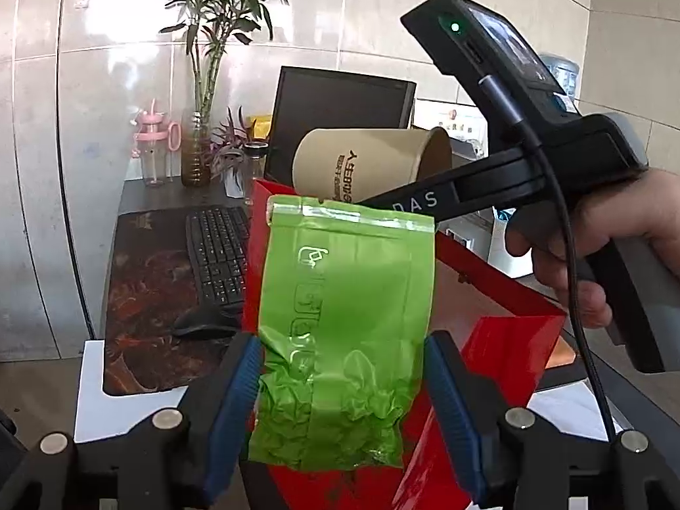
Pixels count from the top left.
**Suppose a depth sensor read the cup at pixel (351,167) as exactly as far away as the green foil pouch at pixel (348,273), and the reading for the green foil pouch at pixel (348,273) was accurate. Was the reading for the cup at pixel (351,167) too low or too high?**
too low

**Someone ordered these by distance from the lens, farthest first: the green foil pouch at pixel (348,273), then the cup at pixel (351,167). Is that correct or wrong?**
wrong

